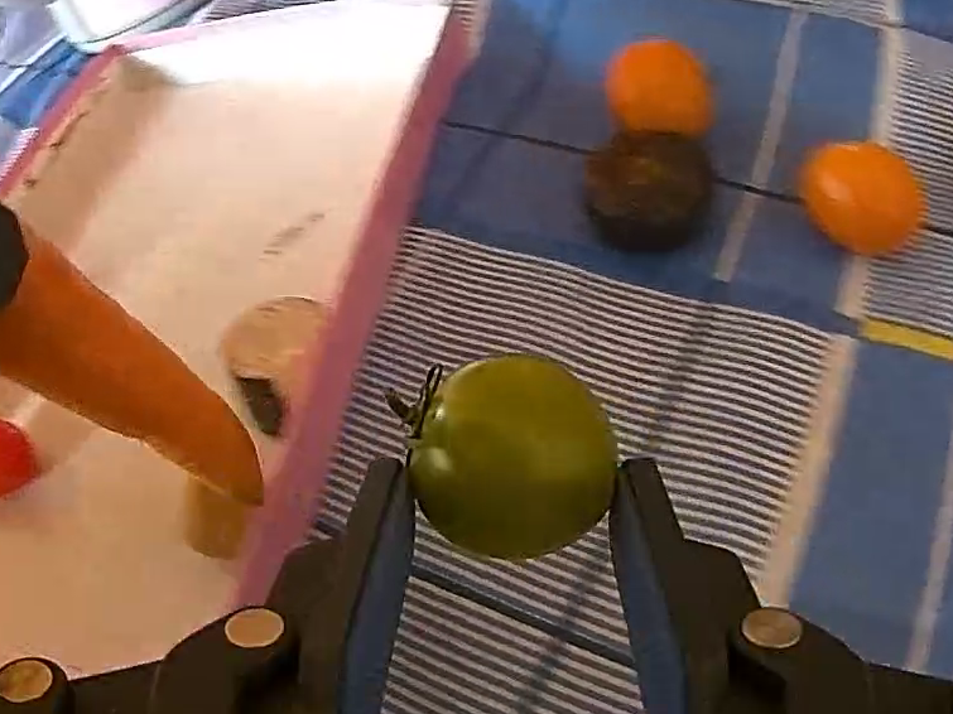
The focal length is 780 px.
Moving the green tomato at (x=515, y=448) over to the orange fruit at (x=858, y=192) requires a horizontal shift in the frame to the right.
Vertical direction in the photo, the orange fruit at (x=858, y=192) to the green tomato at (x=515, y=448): down.
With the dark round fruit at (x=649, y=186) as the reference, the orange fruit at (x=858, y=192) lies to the right in the picture.
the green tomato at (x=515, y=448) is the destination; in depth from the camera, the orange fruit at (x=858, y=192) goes closer
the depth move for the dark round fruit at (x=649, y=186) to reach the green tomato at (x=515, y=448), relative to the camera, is closer
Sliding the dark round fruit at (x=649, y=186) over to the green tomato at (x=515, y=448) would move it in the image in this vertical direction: down.
